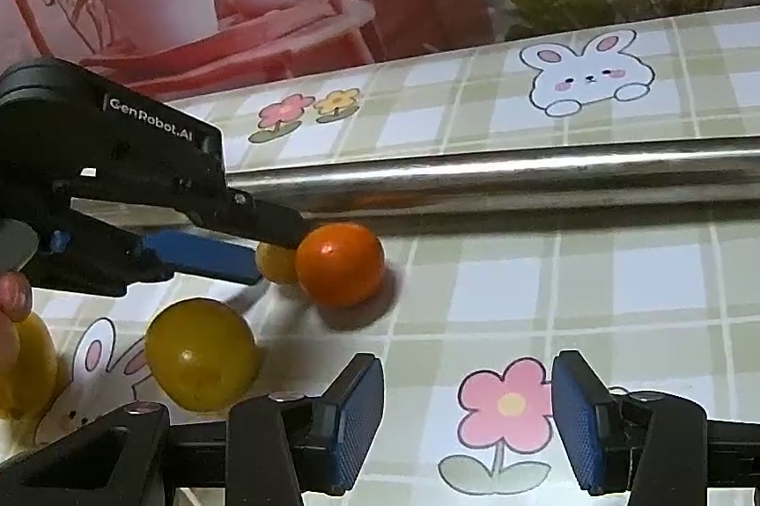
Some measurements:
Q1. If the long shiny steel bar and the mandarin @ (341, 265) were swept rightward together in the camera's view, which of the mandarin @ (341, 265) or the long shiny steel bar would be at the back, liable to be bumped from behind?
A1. the mandarin

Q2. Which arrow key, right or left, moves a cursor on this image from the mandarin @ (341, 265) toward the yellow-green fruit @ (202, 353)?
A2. left

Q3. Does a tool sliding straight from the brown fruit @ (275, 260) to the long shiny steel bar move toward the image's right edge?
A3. yes

